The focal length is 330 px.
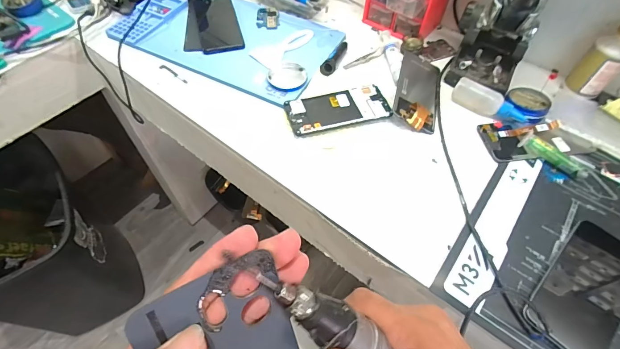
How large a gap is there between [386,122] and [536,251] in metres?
0.25

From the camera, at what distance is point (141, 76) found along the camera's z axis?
53.4cm

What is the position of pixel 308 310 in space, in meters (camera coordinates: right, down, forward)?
(-0.001, 0.076, 0.187)

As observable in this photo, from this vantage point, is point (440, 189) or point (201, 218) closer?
point (440, 189)

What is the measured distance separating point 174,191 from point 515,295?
96.1 centimetres

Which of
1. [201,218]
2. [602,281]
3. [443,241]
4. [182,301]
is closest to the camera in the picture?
[182,301]

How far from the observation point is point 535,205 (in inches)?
16.69

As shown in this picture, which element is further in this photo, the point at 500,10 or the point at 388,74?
the point at 388,74

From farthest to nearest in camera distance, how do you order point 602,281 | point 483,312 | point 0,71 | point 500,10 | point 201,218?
point 201,218, point 602,281, point 0,71, point 500,10, point 483,312

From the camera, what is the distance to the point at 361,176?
45.4 centimetres

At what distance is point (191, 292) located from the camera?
0.16 meters

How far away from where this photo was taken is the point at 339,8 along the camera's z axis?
658 millimetres

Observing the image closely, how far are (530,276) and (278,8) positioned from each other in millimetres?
596

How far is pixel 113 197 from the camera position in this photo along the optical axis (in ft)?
4.33

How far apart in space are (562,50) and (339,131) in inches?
15.94

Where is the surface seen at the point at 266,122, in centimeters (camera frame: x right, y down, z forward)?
(-6.1, -7.5, 47.4)

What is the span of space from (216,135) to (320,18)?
1.113ft

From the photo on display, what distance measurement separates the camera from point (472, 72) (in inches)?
21.50

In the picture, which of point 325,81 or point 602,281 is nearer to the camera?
point 325,81

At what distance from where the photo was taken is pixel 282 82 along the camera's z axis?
53.0 centimetres

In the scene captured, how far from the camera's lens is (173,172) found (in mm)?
992

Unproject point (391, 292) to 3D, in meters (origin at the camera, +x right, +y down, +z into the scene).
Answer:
(0.108, 0.157, 0.441)

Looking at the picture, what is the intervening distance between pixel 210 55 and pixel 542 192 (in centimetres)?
53.9
